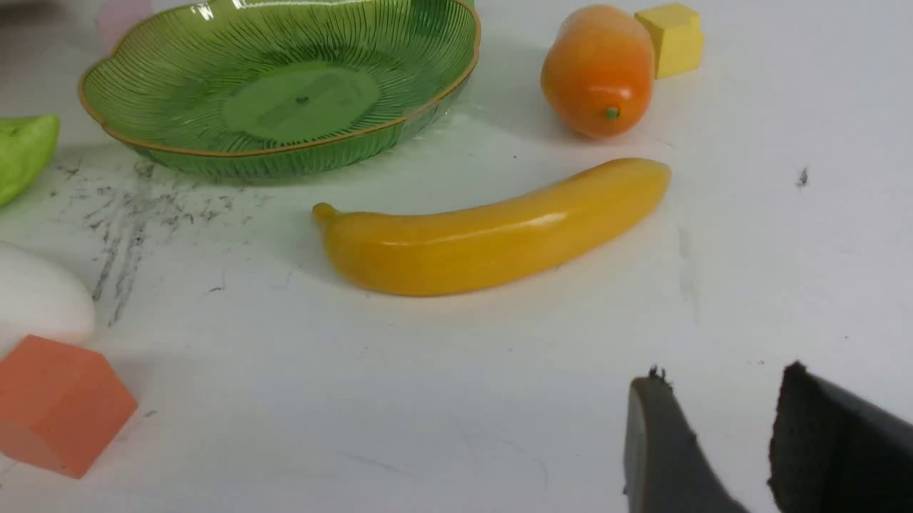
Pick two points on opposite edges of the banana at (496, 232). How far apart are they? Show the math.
True size ~ 16.1 cm
Edges: (327, 257), (653, 209)
Apparent size = sqrt((653 - 327)**2 + (257 - 209)**2) = 330 px
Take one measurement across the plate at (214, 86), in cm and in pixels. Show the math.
True size ~ 23.0 cm
Edges: (78, 89), (460, 89)
Apparent size = 460 - 78 = 382 px
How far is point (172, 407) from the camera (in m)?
0.266
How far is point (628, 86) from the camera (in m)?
0.355
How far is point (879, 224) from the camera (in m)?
0.322
